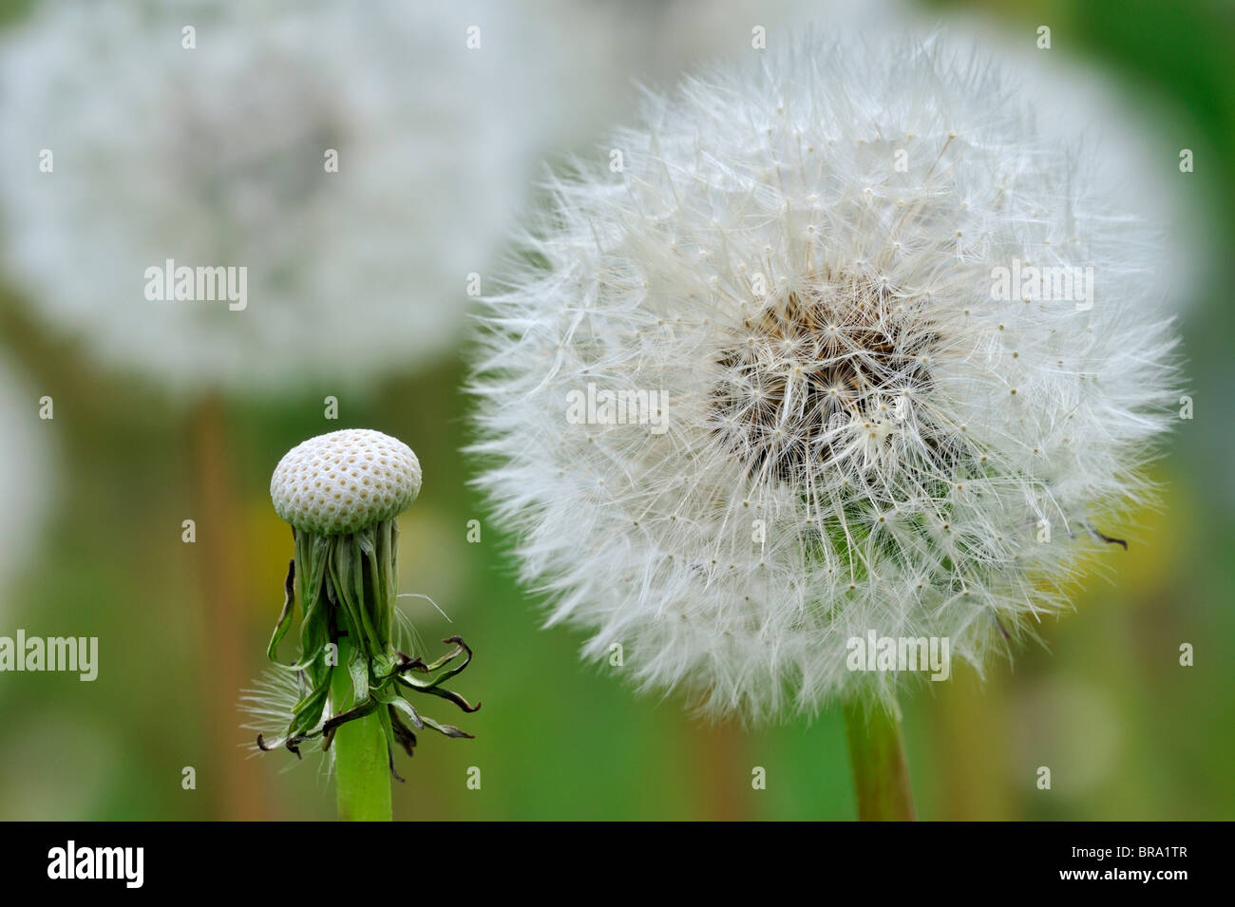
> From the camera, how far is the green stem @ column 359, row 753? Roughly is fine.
I'd estimate 0.08 meters.
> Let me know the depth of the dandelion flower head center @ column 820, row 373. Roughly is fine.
Estimated at 0.09 meters.
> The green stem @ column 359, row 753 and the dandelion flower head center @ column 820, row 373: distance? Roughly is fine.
0.04 meters or so.
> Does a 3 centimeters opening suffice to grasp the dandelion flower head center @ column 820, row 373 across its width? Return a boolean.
True
